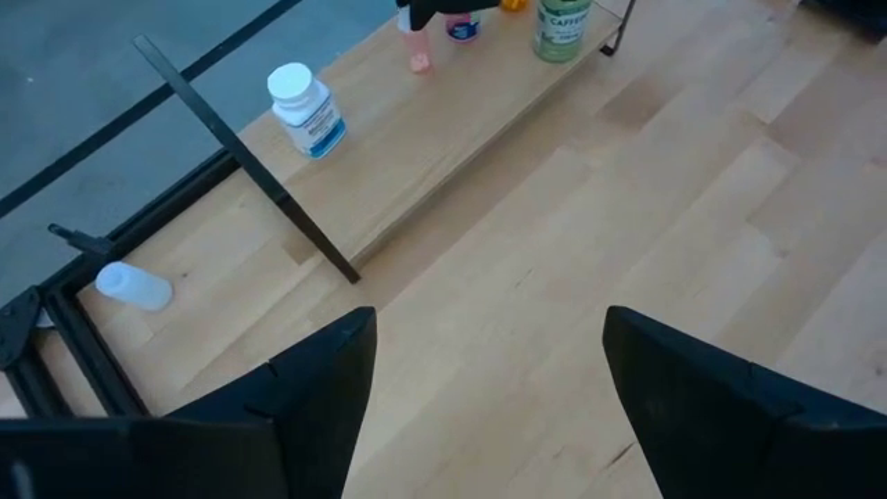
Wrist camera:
> To shrink the gap between the small whitish medicine bottle near (306,110) and the white bottle near (130,284), which way in the picture should the small whitish medicine bottle near (306,110) be slid, right or left?
left
> To push the white bottle near (130,284) toward the small whitish medicine bottle near (306,110), which side of the white bottle near (130,284) does my hand go on, left or right, from the camera's view?
left
